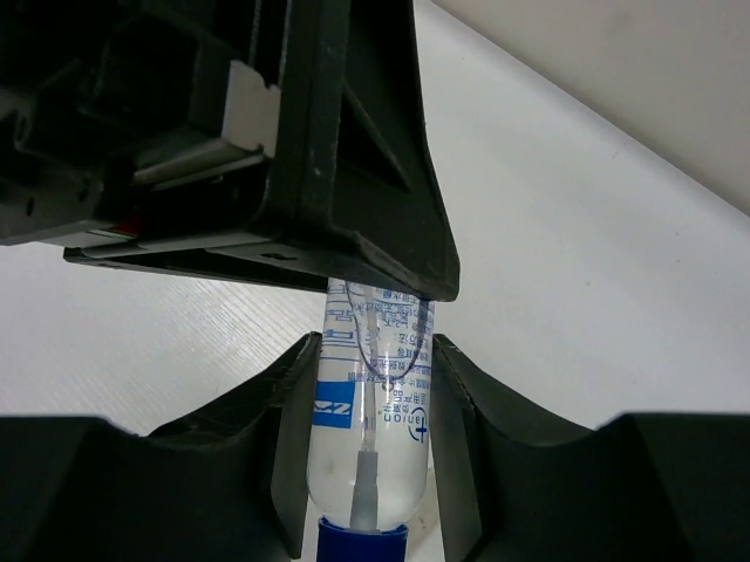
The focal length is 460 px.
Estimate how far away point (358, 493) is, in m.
0.106
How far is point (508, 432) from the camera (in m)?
0.069
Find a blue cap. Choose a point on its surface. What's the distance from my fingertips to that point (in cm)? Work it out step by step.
Where the fingertips would meet: pixel (371, 343), depth ≈ 14.9 cm
Blue cap: pixel (340, 545), depth ≈ 10.4 cm
Forward = object depth - fingertip depth = 10.4 - 14.9 = -4.5 cm
Right of the fingertips ≈ -0.7 cm
Down from the fingertips ≈ 3.9 cm
Total distance = sqrt(forward^2 + right^2 + down^2) = sqrt((-4.5)^2 + (-0.7)^2 + 3.9^2) = 6.0 cm
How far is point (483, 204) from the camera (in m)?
0.407
